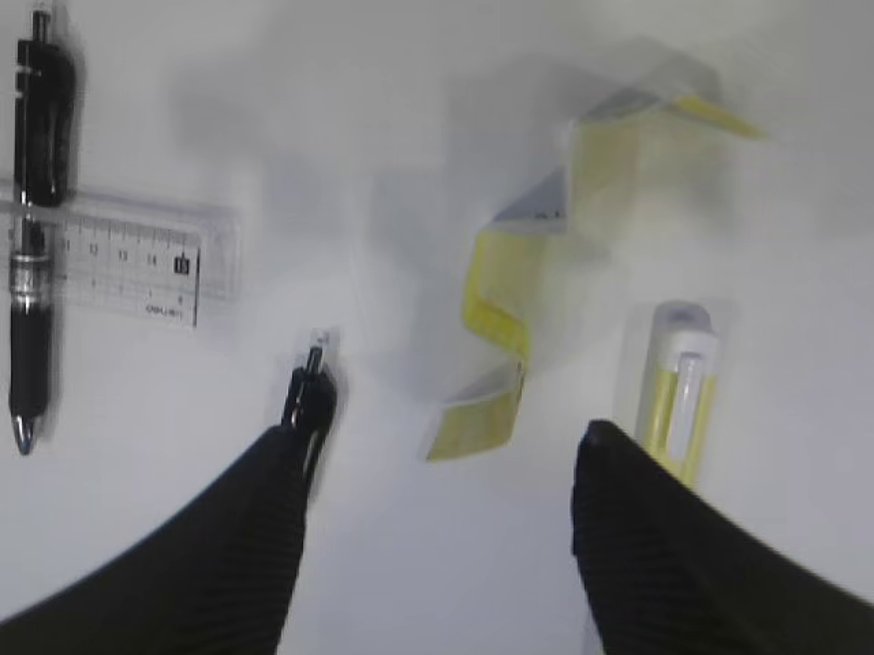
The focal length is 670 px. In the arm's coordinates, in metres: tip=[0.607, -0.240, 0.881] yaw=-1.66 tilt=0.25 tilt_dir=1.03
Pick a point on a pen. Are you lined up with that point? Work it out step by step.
Pen: pixel (47, 75)
Spot straight below the gripper: (487, 306)
Gap right in the image ~ -0.138 m
Gap up in the image ~ 0.063 m
Image right, in the arm's axes = (cos(yaw), sin(yaw)) = (cos(-1.66), sin(-1.66)) = (-0.089, -0.996)
Image up, in the arm's axes = (-sin(yaw), cos(yaw)) = (0.996, -0.089)
Move = gap right * image right + gap up * image up = -0.138 * (-0.089, -0.996) + 0.063 * (0.996, -0.089) = (0.075, 0.132) m
New position = tip + move = (0.607, -0.240) + (0.075, 0.132) = (0.682, -0.108) m
Length of the move = sqrt(0.075**2 + 0.132**2) = 0.152 m
Lined up (within 0.02 m)? 0.152 >= 0.02, so no
